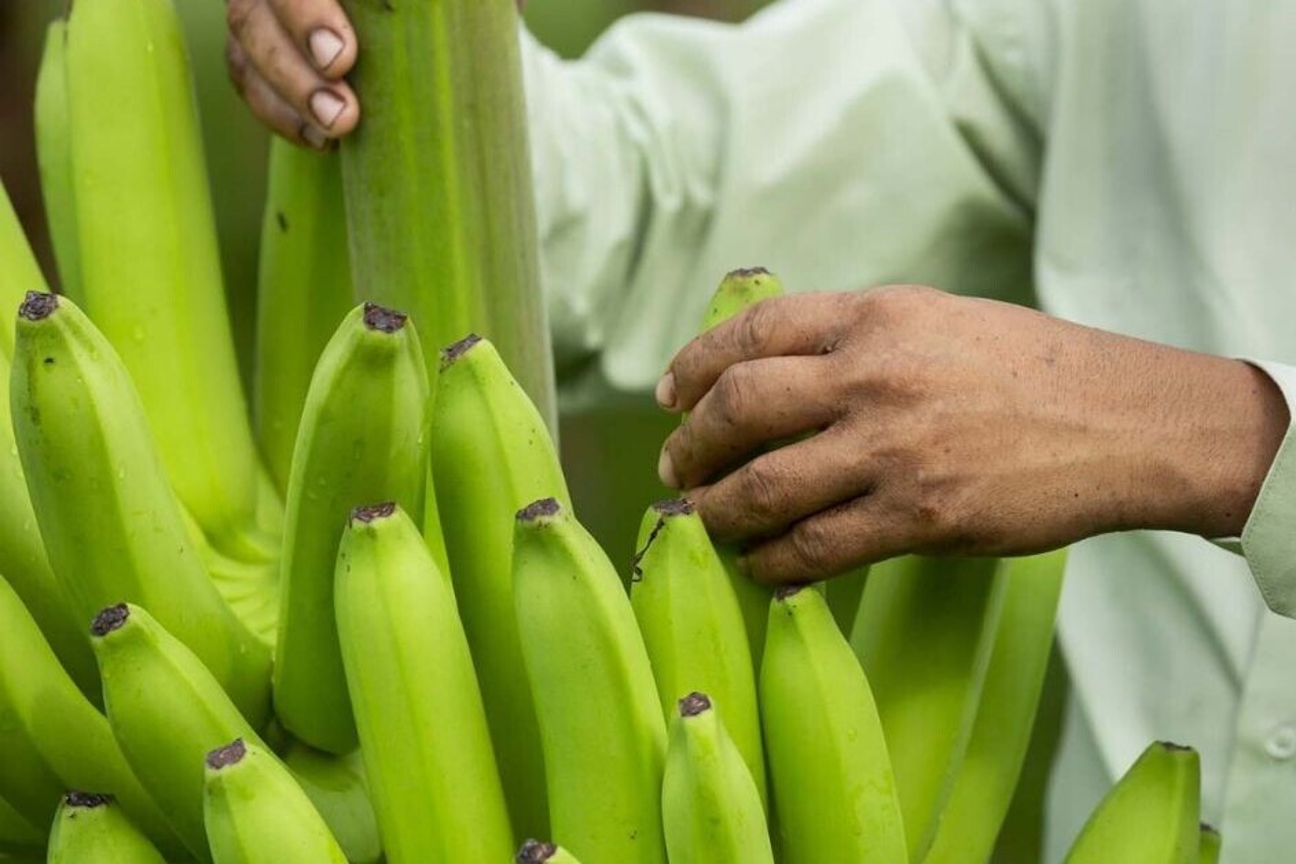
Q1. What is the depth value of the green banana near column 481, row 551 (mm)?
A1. Depth: 827 mm.

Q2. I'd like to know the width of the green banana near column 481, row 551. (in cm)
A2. I'd say 3.7 cm.

